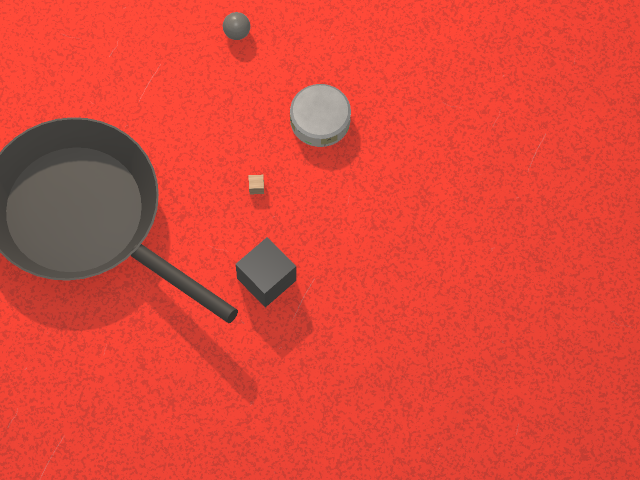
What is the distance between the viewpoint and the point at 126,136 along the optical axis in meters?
2.24

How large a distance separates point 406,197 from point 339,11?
30.7 cm

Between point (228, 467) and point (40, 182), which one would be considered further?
point (40, 182)

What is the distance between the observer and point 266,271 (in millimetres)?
2159

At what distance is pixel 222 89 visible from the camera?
2.32 meters

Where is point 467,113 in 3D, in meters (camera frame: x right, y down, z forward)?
(0.209, -0.179, 2.311)

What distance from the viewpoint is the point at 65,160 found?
227.2 cm

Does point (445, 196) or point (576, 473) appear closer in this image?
point (576, 473)

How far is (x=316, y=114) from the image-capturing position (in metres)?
2.27

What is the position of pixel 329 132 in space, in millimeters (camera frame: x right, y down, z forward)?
(13, -149, 2259)

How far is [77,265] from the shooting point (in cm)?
221.6

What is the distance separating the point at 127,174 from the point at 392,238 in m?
0.38

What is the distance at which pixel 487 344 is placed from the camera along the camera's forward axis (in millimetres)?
2186

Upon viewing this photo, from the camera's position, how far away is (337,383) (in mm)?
2163

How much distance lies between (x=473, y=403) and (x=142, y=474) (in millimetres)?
444

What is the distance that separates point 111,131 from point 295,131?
255mm
